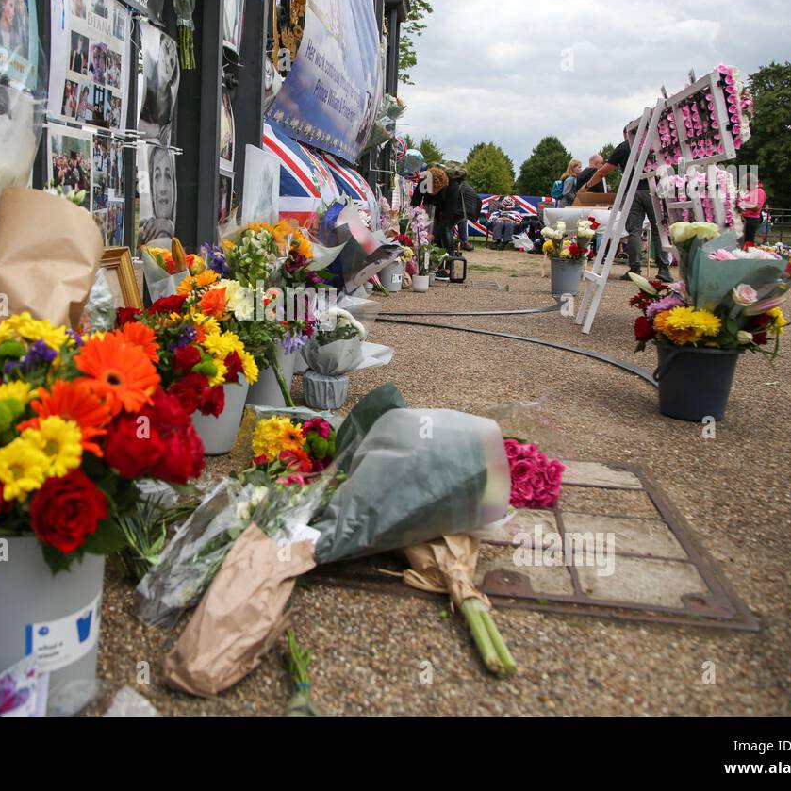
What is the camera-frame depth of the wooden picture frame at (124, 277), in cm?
337.5
